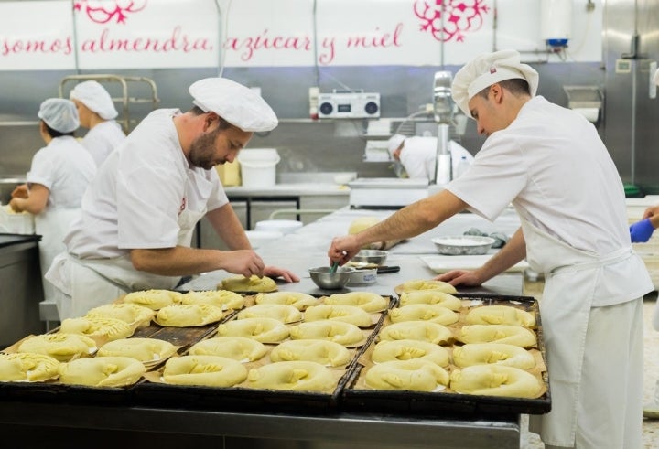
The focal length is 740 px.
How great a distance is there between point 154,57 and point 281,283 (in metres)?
5.08

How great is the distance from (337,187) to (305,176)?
2.34ft

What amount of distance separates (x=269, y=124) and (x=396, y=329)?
3.07ft

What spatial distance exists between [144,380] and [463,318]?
98cm

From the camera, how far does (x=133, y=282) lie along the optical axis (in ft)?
8.91

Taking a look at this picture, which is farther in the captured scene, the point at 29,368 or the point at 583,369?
the point at 583,369

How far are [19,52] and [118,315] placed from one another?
6.08 metres

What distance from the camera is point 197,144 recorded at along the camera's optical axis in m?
2.58

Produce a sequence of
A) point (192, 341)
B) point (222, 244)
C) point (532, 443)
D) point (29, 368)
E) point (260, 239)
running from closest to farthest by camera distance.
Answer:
point (29, 368) < point (192, 341) < point (532, 443) < point (260, 239) < point (222, 244)

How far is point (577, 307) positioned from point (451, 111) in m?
3.01

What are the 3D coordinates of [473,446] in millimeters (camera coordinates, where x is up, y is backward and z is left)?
(-415, -1381, -269)

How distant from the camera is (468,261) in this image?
295cm

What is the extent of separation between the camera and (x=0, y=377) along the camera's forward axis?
159cm

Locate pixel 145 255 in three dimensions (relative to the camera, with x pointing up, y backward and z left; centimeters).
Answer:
(-11, -251, 63)

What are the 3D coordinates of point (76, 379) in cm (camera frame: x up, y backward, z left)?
(-33, -157, 54)

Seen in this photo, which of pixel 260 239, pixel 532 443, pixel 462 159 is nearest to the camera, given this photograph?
pixel 532 443

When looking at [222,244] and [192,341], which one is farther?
[222,244]

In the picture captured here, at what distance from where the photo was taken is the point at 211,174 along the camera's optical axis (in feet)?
9.73

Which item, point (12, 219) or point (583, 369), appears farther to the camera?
point (12, 219)

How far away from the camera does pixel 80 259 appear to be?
9.05 feet

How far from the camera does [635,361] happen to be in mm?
2299

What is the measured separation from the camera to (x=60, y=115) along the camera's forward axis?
4.71m

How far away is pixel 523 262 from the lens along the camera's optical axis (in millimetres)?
3012
